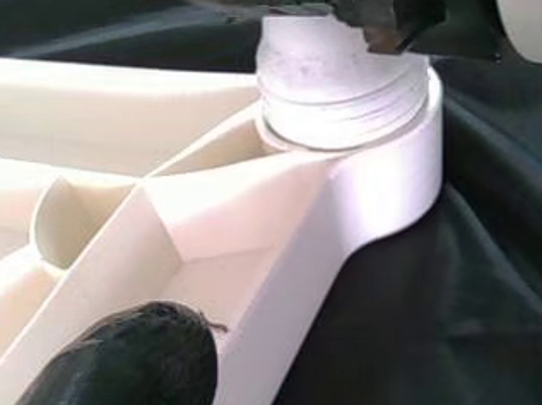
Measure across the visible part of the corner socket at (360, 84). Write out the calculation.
True size ≈ 4.9 cm
Edges: (257, 84), (428, 84)
Size in pixels = 428 - 257 = 171 px
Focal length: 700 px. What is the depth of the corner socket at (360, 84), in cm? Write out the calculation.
Distance = focal length * true size / size in pixels = 700 * 4.9 / 171 = 20.1 cm
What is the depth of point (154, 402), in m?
0.079
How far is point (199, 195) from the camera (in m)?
0.202
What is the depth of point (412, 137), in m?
0.200
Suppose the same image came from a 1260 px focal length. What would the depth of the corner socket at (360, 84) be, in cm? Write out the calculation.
Distance = focal length * true size / size in pixels = 1260 * 4.9 / 171 = 36.1 cm
